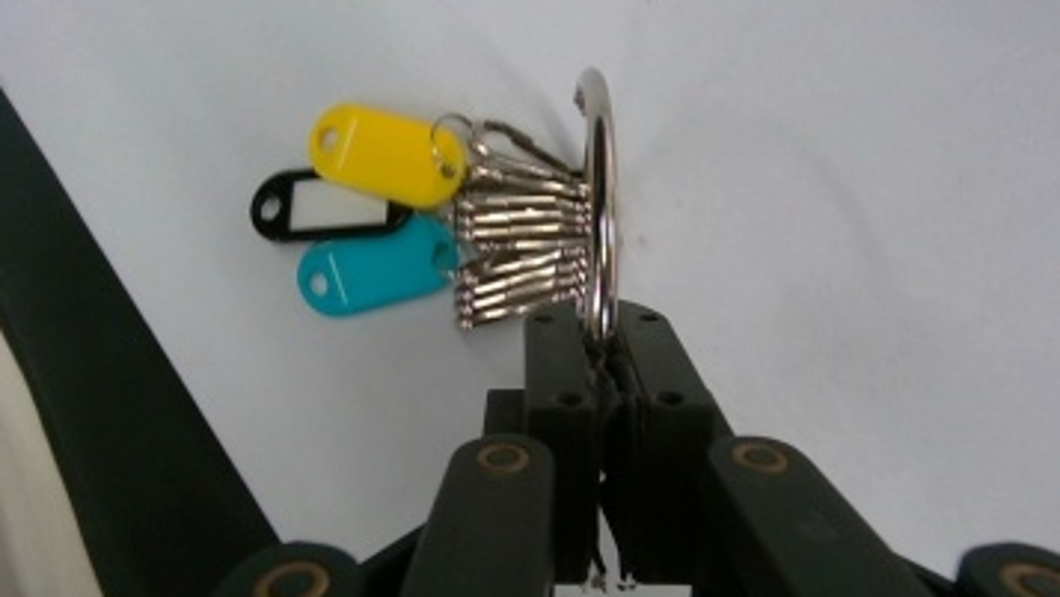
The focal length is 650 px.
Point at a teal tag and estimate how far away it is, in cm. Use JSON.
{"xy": [360, 274], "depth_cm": 18.0}
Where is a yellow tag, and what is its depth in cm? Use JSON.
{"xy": [372, 155], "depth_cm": 17.1}
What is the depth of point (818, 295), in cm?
16.9
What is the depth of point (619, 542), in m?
0.089
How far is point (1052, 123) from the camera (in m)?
0.155
